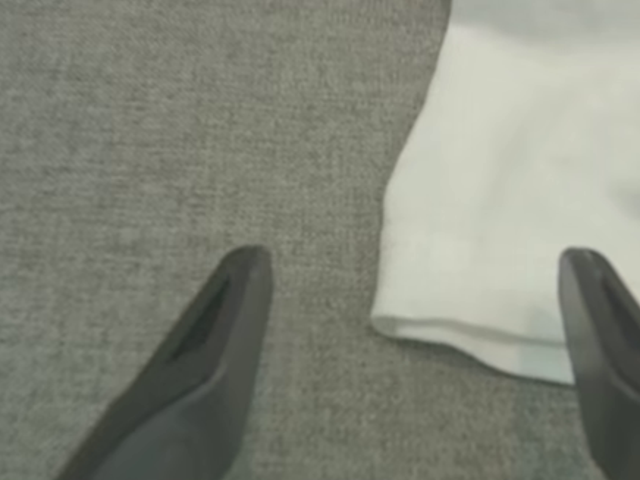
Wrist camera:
pixel x=85, y=195 observed depth: 13 cm
pixel x=502, y=47 z-depth: 14 cm
pixel x=313, y=257 depth value: 12 cm
